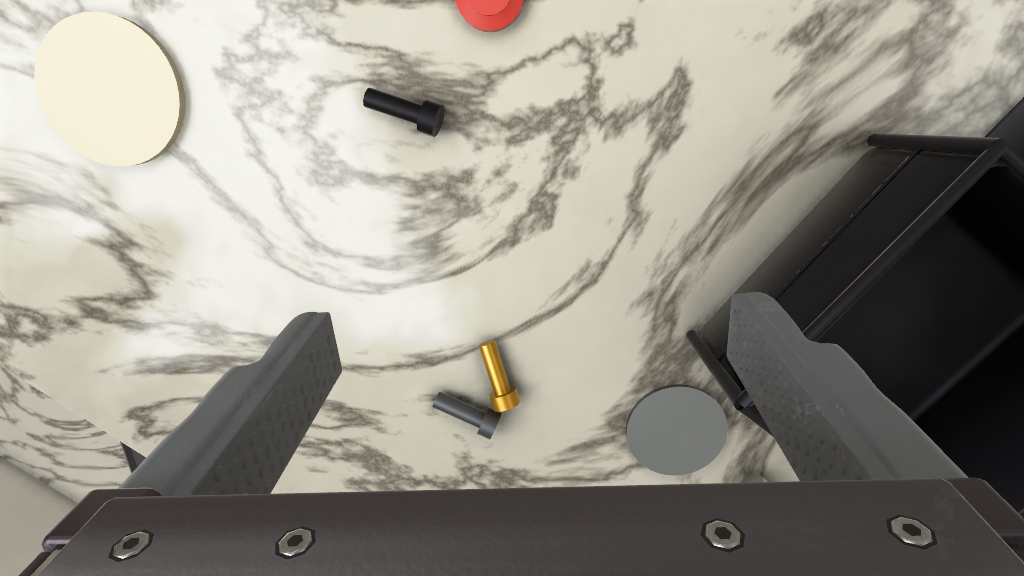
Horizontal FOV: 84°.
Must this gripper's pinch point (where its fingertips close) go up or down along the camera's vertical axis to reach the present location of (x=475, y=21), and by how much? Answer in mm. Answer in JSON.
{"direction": "up", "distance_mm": 166}

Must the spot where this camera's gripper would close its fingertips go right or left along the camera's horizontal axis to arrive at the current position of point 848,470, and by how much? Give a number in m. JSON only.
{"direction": "right", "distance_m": 0.052}

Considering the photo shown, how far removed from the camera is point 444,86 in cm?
35.0

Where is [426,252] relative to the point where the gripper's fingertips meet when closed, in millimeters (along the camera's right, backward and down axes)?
(-61, -216, -36)

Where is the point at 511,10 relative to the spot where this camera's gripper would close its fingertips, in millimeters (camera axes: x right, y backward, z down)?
(-5, -164, -171)

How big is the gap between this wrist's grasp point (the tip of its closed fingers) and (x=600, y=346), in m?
0.238

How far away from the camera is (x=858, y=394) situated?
10.9cm

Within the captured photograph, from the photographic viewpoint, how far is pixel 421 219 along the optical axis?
1.225ft

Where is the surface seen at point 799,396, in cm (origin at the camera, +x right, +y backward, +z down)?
(5.8, -11.5, 2.2)

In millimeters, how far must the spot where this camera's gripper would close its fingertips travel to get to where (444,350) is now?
242

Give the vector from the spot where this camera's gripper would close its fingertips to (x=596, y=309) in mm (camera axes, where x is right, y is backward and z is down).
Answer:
(52, -222, 1)

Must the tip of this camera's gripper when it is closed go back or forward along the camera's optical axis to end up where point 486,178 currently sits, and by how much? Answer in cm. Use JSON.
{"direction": "forward", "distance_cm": 20.1}

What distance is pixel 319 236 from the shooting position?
0.379 meters

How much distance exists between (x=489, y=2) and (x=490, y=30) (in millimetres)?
15

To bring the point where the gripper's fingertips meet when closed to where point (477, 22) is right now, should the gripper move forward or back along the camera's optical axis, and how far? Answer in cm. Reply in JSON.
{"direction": "forward", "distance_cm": 16.7}

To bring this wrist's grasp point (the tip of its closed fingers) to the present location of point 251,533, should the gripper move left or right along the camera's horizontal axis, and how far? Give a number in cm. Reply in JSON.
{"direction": "left", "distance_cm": 3.7}

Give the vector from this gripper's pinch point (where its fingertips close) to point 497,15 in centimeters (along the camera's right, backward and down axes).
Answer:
(-1.3, -16.4, -16.8)

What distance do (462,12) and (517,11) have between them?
32mm

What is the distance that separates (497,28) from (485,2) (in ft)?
0.050

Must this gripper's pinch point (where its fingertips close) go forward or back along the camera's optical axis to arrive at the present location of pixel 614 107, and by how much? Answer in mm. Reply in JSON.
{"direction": "forward", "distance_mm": 186}
